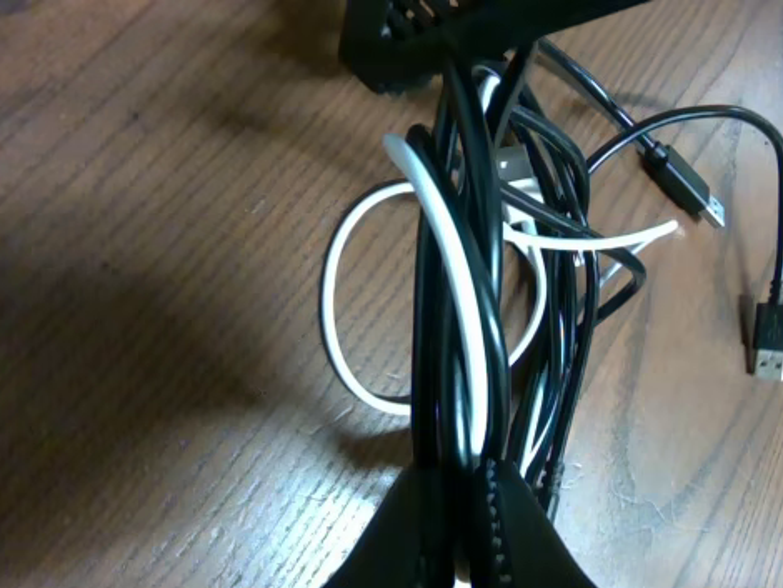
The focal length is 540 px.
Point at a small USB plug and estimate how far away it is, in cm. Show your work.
Pixel: (775, 317)
Edge pixels: (769, 378), (776, 305)
Span in the image = √((776 − 769)² + (378 − 305)²) = 73 px
Actual span ≈ 3.3 cm
Depth = focal length × actual span ÷ span in the image = 540 × 3.3 ÷ 73 = 24.4 cm
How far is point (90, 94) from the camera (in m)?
0.131
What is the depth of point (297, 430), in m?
0.146
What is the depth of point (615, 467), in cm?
19.7
